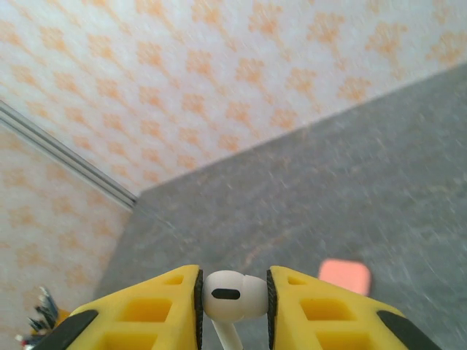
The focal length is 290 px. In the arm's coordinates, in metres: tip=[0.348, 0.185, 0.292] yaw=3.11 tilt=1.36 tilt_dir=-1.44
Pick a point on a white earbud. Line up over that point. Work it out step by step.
White earbud: pixel (233, 294)
Going straight down, the gripper lands at: (237, 279)
Error right in the picture ≈ 0.002 m
Error up in the picture ≈ -0.008 m
Picture right, in the arm's axes = (cos(yaw), sin(yaw)) = (cos(3.11), sin(3.11)) = (-1.000, 0.032)
Picture up, in the arm's axes = (-sin(yaw), cos(yaw)) = (-0.032, -1.000)
Move = error right * picture right + error up * picture up = 0.002 * (-1.000, 0.032) + (-0.008) * (-0.032, -1.000) = (-0.002, 0.008) m
New position = tip + move = (0.348, 0.185) + (-0.002, 0.008) = (0.346, 0.193) m
Length of the move = sqrt((-0.002)^2 + 0.008^2) = 0.008 m
Lined up to begin with (within 0.02 m)? 0.008 < 0.02, so yes
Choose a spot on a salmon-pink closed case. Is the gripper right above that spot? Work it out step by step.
Salmon-pink closed case: pixel (344, 277)
Going straight down, the gripper lands at: (237, 279)
Error right in the picture ≈ -0.032 m (measured in the arm's xy plane; from this camera angle, the point appears right of the landing spot)
Error up in the picture ≈ 0.122 m
Picture right, in the arm's axes = (cos(yaw), sin(yaw)) = (cos(3.11), sin(3.11)) = (-1.000, 0.032)
Picture up, in the arm's axes = (-sin(yaw), cos(yaw)) = (-0.032, -1.000)
Move = error right * picture right + error up * picture up = -0.032 * (-1.000, 0.032) + 0.122 * (-0.032, -1.000) = (0.028, -0.123) m
New position = tip + move = (0.348, 0.185) + (0.028, -0.123) = (0.376, 0.062) m
Length of the move = sqrt(0.028^2 + (-0.123)^2) = 0.126 m
Lined up (within 0.02 m)? 0.126 >= 0.02, so no
